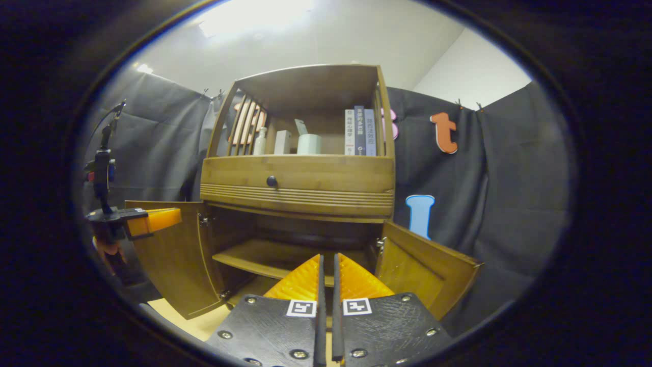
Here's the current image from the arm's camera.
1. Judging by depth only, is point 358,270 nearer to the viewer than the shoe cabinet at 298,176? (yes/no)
yes
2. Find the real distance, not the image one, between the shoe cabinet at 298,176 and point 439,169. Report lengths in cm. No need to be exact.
roughly 72 centimetres
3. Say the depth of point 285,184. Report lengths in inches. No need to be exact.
roughly 13 inches
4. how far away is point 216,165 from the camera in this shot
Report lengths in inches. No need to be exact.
roughly 13 inches
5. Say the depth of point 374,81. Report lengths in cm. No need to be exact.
roughly 44 centimetres
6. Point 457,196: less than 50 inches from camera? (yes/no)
yes
